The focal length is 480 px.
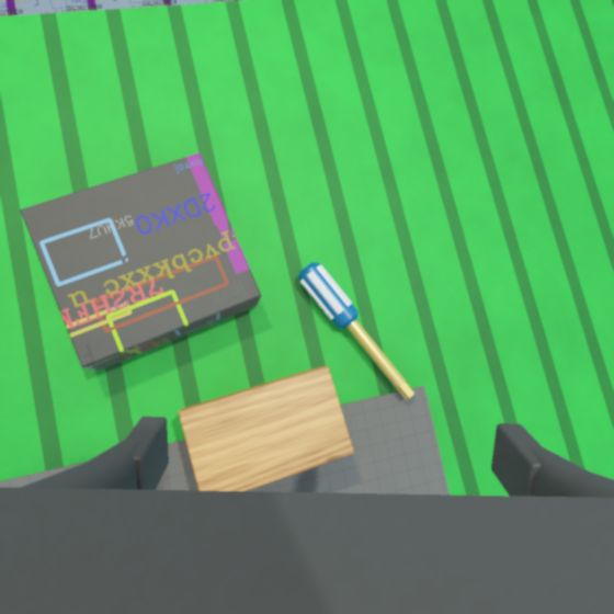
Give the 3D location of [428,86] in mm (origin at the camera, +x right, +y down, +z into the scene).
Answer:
(92, -168, 365)

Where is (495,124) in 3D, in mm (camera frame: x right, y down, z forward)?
(145, -141, 371)

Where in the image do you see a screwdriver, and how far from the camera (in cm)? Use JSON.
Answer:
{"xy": [347, 318], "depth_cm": 30.3}

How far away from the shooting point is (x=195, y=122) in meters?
0.327

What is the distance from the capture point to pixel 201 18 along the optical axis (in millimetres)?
340

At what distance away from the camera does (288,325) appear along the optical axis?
12.43 inches

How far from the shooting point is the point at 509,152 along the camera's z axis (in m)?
0.369

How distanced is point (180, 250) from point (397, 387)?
0.158m

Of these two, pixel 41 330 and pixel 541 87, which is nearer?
pixel 41 330

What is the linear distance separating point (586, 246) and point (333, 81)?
0.228 metres

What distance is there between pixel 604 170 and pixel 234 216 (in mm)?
296

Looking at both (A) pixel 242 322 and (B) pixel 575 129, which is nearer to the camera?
(A) pixel 242 322

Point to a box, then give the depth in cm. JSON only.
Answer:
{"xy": [140, 260], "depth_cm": 26.7}

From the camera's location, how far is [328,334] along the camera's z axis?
0.319 meters

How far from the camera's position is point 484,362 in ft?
1.105

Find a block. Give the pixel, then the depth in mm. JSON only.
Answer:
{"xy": [265, 432], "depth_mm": 255}

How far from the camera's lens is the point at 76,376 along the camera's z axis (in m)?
0.287

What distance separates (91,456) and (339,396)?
0.504ft

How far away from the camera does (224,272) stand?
10.80 inches

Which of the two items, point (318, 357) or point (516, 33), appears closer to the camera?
point (318, 357)
